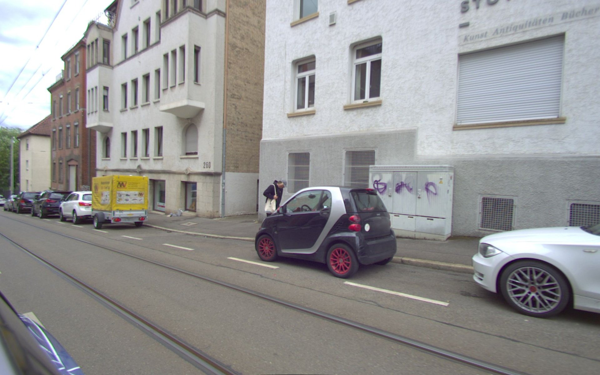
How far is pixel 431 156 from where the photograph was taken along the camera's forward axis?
313 inches

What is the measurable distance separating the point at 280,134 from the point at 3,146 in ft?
305

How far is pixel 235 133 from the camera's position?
15.2 meters

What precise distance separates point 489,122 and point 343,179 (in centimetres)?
409

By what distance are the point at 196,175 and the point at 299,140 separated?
6.71 meters

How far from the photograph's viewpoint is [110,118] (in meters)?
22.3

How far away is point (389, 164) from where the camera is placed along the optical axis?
8.19 metres

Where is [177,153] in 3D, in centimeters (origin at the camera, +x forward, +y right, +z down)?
(1646, -623, -167)

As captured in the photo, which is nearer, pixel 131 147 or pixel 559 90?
pixel 559 90

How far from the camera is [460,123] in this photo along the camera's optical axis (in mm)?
7647

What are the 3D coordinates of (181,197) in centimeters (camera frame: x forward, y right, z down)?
(1636, -597, 59)

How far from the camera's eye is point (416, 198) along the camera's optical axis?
300 inches

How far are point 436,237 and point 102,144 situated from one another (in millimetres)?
24928

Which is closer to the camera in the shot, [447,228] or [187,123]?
[447,228]

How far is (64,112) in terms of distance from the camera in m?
30.8

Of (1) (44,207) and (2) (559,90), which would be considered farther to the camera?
(1) (44,207)

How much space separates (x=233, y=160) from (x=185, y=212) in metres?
3.90

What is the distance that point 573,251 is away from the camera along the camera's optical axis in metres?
3.29

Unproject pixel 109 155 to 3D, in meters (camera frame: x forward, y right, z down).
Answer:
(24.37, -14.53, -2.33)

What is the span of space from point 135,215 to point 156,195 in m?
6.50

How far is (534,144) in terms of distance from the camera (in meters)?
6.60

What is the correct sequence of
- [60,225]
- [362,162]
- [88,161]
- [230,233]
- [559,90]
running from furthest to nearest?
[88,161] > [60,225] > [230,233] > [362,162] > [559,90]

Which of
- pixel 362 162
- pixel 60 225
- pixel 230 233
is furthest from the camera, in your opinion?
pixel 60 225
